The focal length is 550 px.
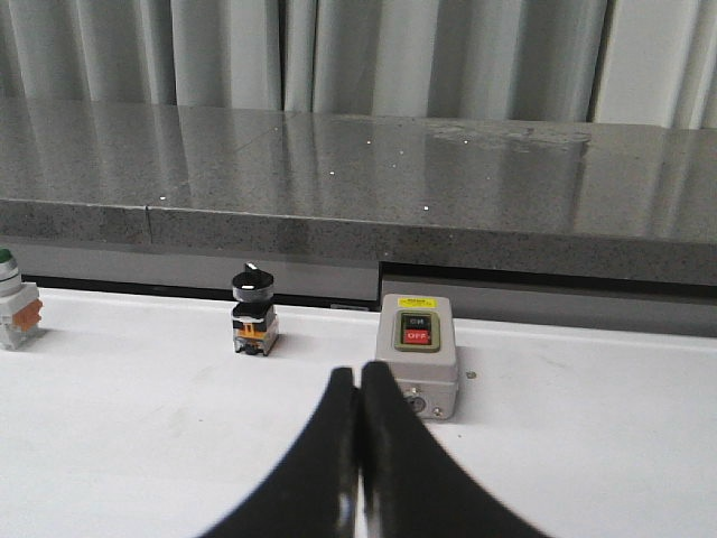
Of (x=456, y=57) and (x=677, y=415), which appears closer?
(x=677, y=415)

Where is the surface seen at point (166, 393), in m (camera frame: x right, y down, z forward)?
(-0.142, 0.104, 0.417)

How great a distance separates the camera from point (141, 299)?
0.553 m

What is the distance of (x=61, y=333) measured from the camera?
1.620 feet

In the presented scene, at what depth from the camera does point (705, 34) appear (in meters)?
0.913

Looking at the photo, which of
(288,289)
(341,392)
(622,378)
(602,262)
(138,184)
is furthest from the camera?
(138,184)

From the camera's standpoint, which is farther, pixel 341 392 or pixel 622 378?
pixel 622 378

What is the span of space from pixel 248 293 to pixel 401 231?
14.6 cm

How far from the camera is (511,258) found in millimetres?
487

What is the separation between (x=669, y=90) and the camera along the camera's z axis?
95.6cm

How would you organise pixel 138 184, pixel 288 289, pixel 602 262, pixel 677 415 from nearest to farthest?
pixel 677 415, pixel 602 262, pixel 288 289, pixel 138 184

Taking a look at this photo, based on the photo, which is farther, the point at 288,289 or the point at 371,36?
the point at 371,36

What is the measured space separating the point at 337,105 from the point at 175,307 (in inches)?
26.08

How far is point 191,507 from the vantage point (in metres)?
0.324

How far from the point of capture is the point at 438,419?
394 mm

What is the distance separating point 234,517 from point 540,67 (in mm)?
1095

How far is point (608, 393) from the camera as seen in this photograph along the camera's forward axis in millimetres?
427

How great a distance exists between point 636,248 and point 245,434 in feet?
1.144

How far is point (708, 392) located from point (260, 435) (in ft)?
1.129

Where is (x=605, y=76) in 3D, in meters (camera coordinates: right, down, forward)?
(0.441, -0.315, 0.980)

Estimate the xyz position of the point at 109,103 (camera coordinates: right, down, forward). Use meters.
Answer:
(-0.483, -0.299, 1.094)

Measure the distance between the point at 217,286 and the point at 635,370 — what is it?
0.389 meters

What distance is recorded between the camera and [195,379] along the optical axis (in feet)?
1.430
